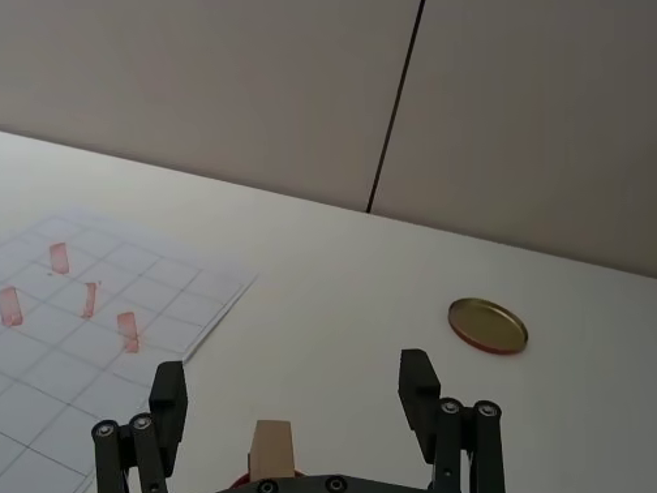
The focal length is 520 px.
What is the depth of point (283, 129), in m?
0.536
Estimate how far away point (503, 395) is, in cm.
35.4
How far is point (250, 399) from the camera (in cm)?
32.4
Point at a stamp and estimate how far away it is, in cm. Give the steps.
Position in the image: (273, 451)
Endpoints: (250, 449), (292, 449)
Span in the image = 292 - 250 = 42 px
True span ≈ 2.1 cm
Distance = focal length × true span / span in the image = 520 × 2.1 / 42 = 26.0 cm
